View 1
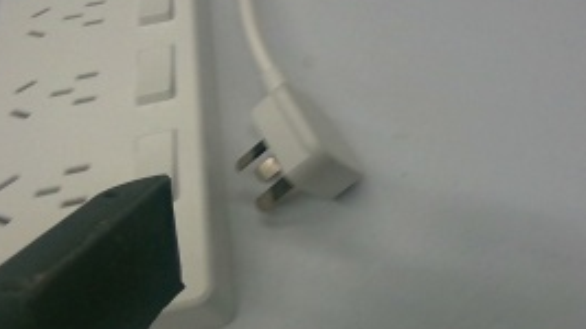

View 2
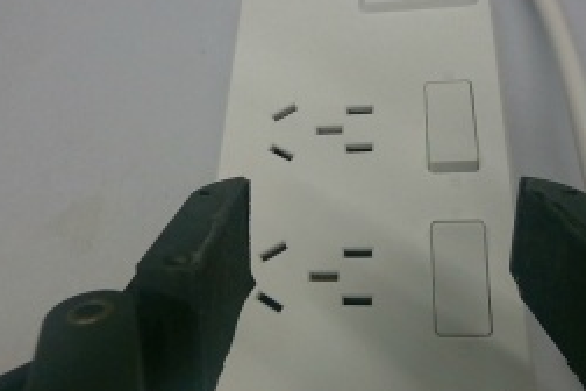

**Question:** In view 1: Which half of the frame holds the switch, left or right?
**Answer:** left

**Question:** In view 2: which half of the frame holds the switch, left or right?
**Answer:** right

